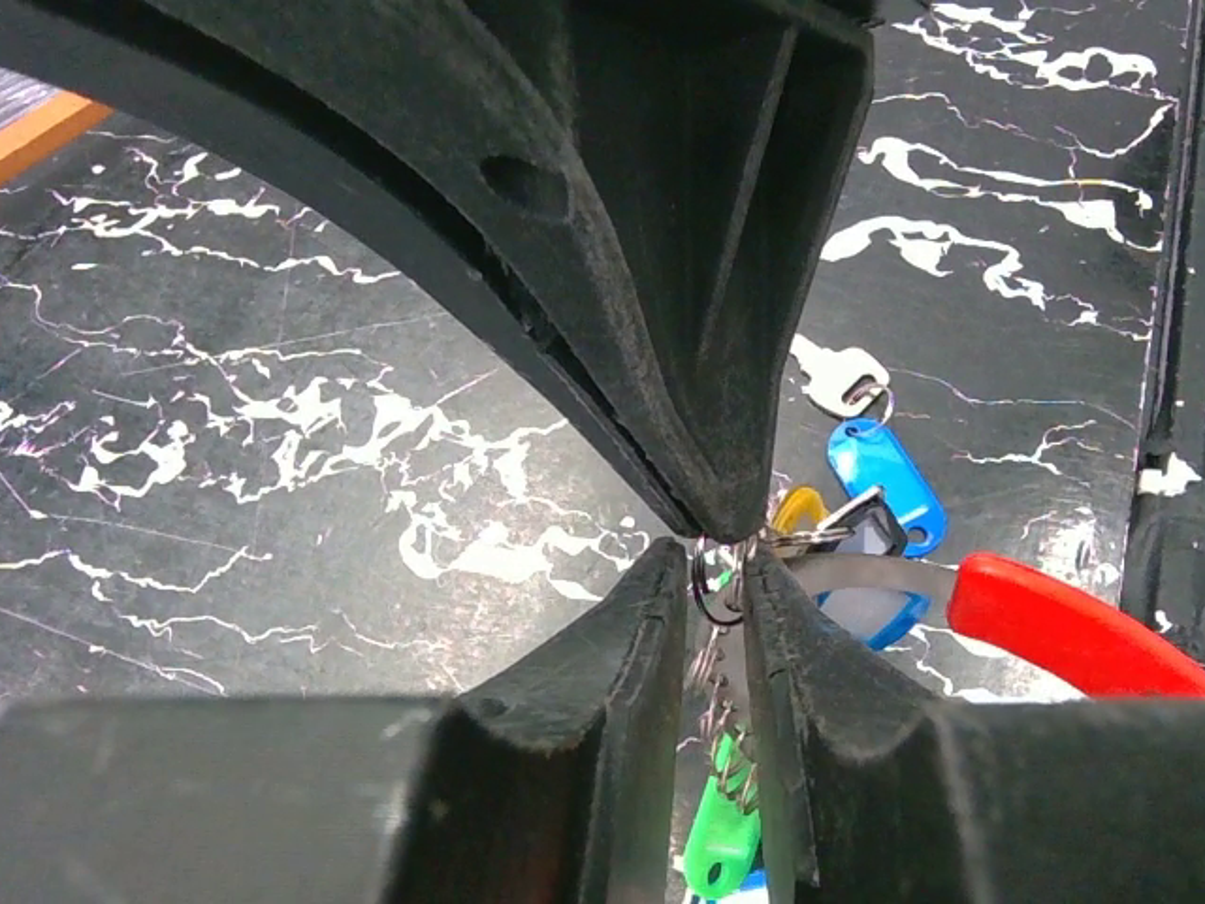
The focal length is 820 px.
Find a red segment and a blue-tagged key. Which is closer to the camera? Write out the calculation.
Red segment: pixel (1019, 611), depth ≈ 13.9 cm
Blue-tagged key: pixel (870, 462), depth ≈ 25.1 cm
Depths: 13.9 < 25.1
Closer: red segment
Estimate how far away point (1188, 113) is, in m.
0.306
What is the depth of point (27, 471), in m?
0.290
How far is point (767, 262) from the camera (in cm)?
12.3
